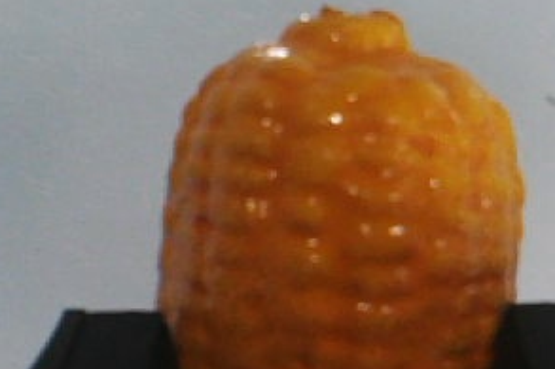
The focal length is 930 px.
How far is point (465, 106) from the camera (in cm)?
22.1
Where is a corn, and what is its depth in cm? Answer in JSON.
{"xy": [341, 214], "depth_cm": 10.0}
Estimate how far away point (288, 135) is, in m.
0.103
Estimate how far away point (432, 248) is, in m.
0.102
